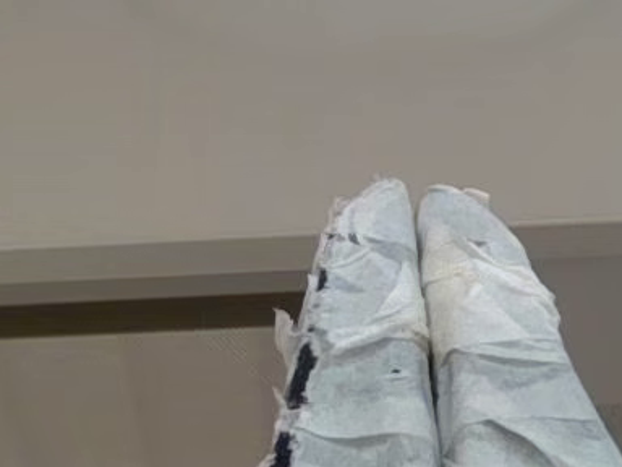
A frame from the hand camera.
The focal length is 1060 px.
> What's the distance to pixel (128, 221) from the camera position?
Pixel (128, 221) sits about 0.340 metres away.
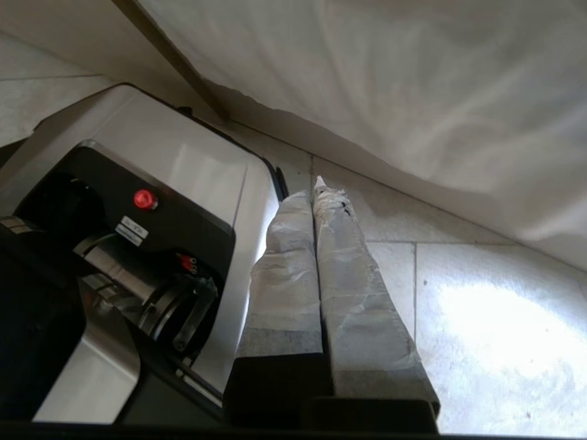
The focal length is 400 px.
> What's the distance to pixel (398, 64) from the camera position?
Pixel (398, 64) sits about 0.276 metres away.
